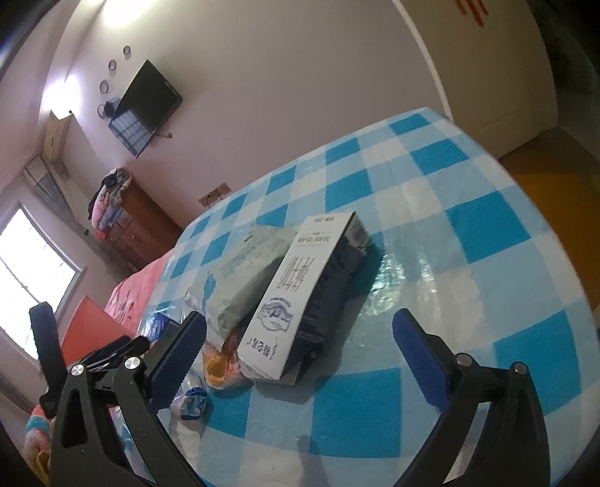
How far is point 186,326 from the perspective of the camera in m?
0.092

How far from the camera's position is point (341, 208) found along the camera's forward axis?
9.61 inches

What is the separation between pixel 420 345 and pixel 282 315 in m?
0.098

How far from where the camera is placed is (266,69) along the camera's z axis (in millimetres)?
994

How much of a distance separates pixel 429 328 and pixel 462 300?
0.090ft

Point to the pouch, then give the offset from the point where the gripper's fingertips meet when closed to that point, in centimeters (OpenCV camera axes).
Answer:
(247, 273), offset (-5.2, -1.3, 8.3)

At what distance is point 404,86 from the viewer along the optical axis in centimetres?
95.1

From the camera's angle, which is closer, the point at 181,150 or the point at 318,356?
the point at 318,356

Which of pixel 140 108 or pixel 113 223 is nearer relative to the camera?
pixel 140 108

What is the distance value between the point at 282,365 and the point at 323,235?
10.0cm

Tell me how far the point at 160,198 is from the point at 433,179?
226.2cm

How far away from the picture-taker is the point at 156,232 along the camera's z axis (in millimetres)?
1867

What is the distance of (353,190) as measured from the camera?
25.1 cm

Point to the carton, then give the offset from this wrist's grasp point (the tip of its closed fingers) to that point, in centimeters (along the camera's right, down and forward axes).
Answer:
(304, 291), offset (0.1, -0.8, 2.4)

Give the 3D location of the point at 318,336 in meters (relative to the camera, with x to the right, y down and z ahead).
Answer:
(0.011, 0.058, 0.144)

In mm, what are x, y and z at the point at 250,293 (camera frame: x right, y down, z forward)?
(-46, 40, 199)

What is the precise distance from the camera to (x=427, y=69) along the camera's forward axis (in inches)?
32.75

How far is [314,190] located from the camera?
0.299 meters

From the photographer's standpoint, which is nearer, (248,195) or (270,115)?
(248,195)
